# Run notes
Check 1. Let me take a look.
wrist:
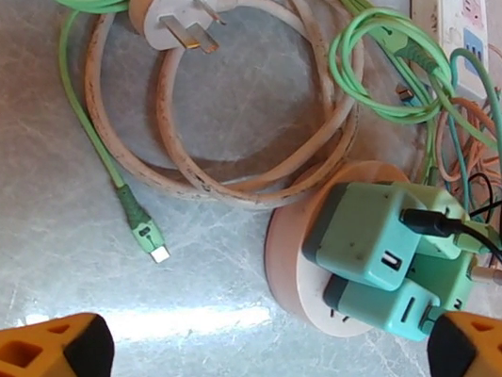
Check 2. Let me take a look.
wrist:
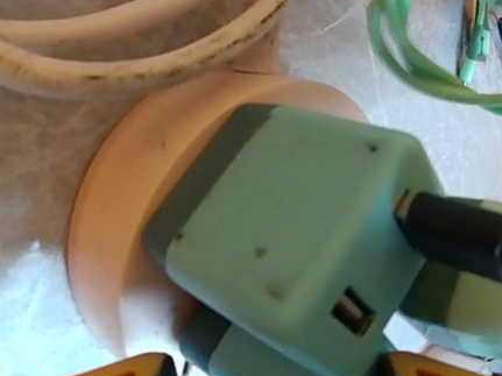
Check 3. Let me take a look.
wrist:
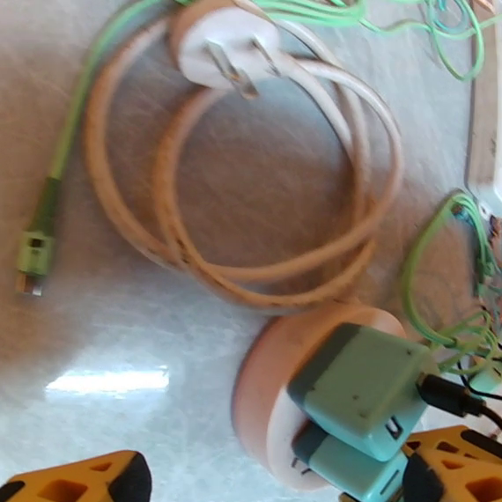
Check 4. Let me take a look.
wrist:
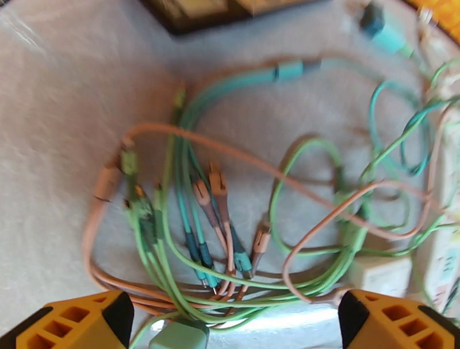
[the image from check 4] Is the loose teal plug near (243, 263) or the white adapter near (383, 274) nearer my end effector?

The loose teal plug.

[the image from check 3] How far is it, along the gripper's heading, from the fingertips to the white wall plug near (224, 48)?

6.9 cm.

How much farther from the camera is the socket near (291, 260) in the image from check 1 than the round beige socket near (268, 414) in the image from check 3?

3.4 cm.

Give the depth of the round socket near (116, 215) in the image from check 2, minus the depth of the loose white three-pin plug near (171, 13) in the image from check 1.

-5.0 cm.

